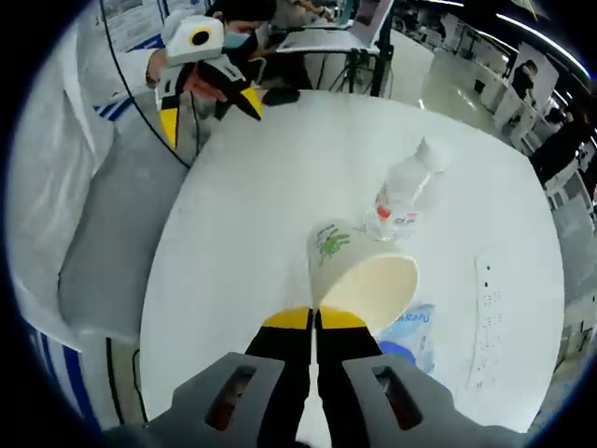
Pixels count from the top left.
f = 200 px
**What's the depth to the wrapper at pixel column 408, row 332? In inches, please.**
8.0 inches.

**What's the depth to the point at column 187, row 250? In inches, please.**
10.7 inches.

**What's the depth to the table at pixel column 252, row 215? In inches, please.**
11.9 inches.

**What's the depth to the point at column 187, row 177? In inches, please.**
13.4 inches.

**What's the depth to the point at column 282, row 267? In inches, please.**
10.4 inches.

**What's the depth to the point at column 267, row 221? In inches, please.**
11.7 inches.

